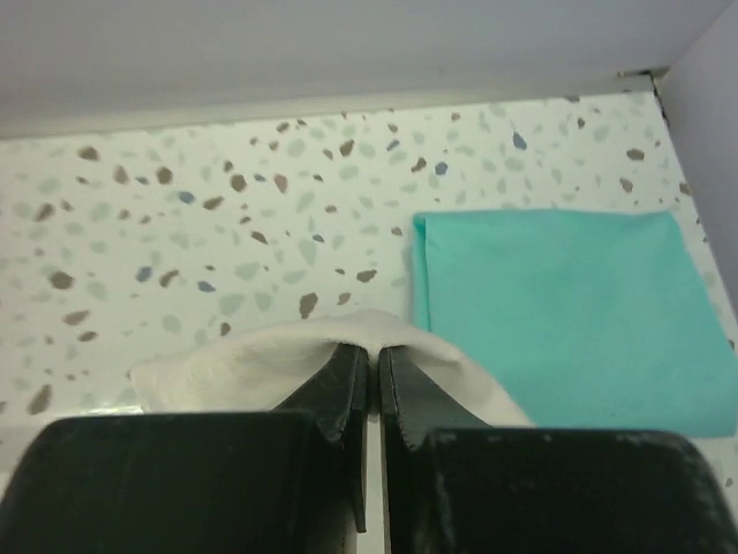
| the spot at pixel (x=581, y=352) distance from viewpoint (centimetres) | 37.2 |
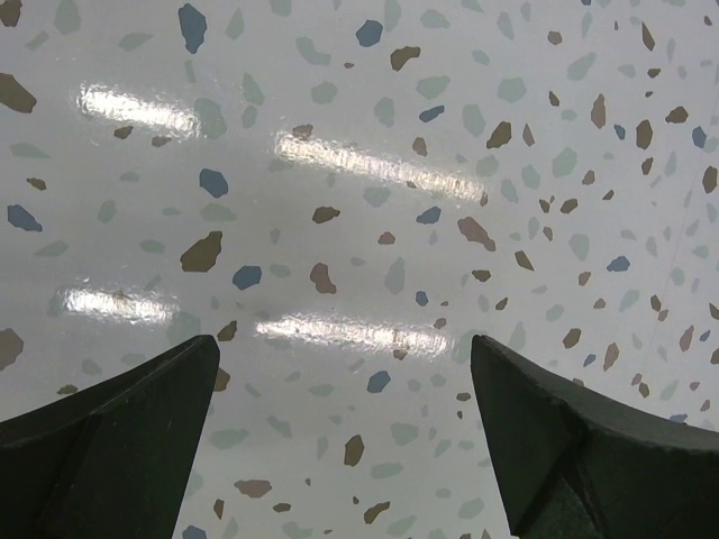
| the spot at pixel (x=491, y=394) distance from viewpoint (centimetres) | 12.6 |
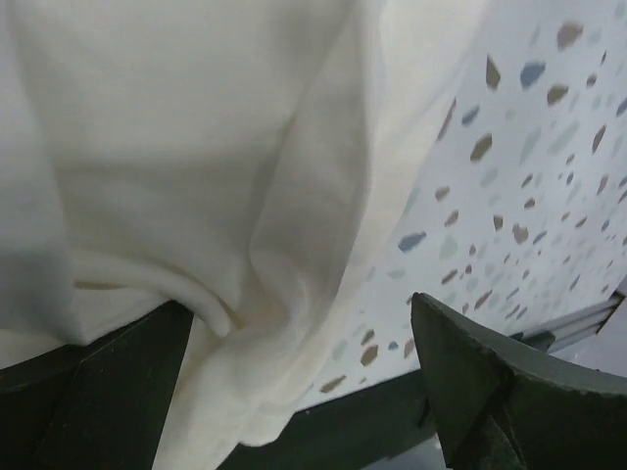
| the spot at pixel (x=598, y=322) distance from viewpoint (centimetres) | 54.3 |
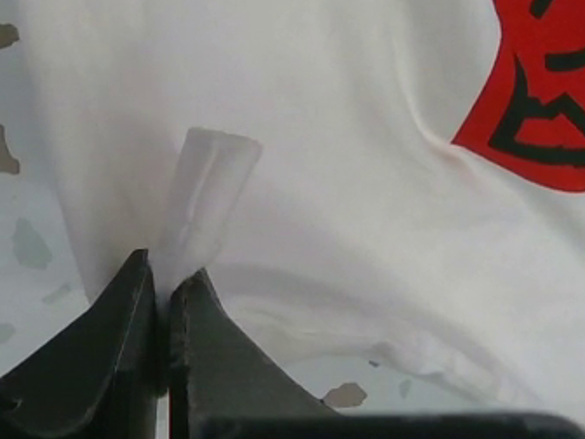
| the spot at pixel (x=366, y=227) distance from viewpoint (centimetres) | 26.4 |
